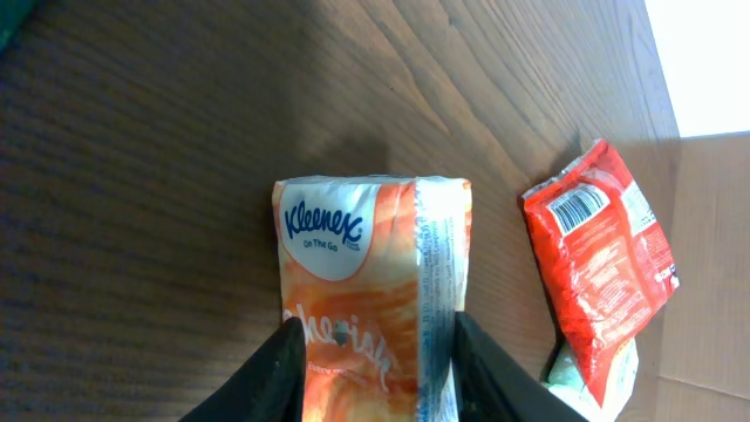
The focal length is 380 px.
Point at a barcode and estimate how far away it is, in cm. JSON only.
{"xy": [574, 209], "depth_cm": 23.1}
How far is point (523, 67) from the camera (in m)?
0.234
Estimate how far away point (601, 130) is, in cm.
34.6
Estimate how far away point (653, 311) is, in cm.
25.7
